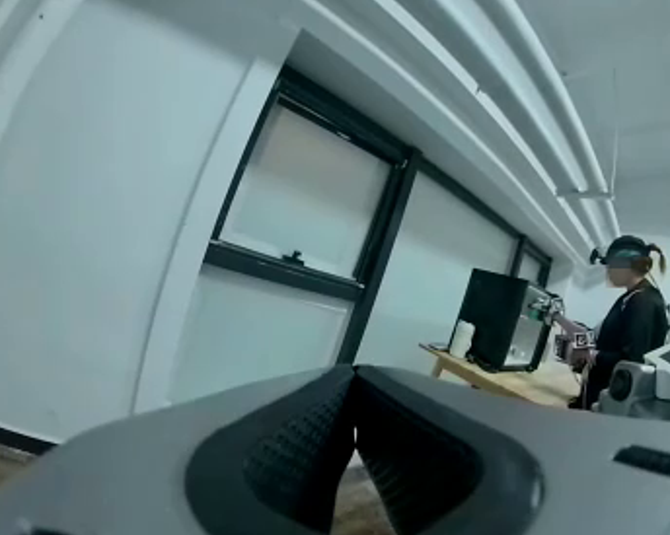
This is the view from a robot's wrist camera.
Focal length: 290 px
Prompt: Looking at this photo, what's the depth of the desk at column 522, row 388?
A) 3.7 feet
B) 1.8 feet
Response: A) 3.7 feet

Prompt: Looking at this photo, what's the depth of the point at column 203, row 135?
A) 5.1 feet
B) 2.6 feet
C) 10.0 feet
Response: B) 2.6 feet

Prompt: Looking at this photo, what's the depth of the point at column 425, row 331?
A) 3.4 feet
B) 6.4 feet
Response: B) 6.4 feet

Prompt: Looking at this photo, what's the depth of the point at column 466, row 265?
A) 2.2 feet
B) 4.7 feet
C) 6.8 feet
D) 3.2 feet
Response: C) 6.8 feet

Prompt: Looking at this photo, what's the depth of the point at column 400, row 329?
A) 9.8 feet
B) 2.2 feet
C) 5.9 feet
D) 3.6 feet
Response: C) 5.9 feet

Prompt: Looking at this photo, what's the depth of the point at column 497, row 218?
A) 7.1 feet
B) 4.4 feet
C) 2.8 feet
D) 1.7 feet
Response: A) 7.1 feet

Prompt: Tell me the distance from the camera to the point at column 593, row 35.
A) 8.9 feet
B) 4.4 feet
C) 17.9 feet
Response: B) 4.4 feet

